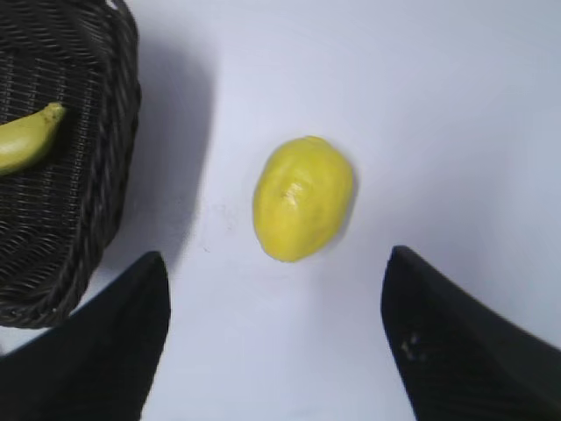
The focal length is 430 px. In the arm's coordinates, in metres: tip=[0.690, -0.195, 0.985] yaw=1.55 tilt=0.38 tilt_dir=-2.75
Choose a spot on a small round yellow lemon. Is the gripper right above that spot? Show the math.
Small round yellow lemon: pixel (302, 198)
Going straight down, the gripper lands at: (312, 216)
Offset right in the picture: about -0.006 m
Offset up in the picture: about 0.012 m
Picture right, in the arm's axes = (cos(yaw), sin(yaw)) = (cos(1.55), sin(1.55)) = (0.021, 1.000)
Picture up, in the arm's axes = (-sin(yaw), cos(yaw)) = (-1.000, 0.021)
Move = offset right * picture right + offset up * picture up = -0.006 * (0.021, 1.000) + 0.012 * (-1.000, 0.021) = (-0.012, -0.006) m
New position = tip + move = (0.690, -0.195) + (-0.012, -0.006) = (0.678, -0.201) m
Distance to move = sqrt((-0.012)^2 + (-0.006)^2) = 0.013 m
Lined up (within 0.02 m)? 0.013 < 0.02, so yes
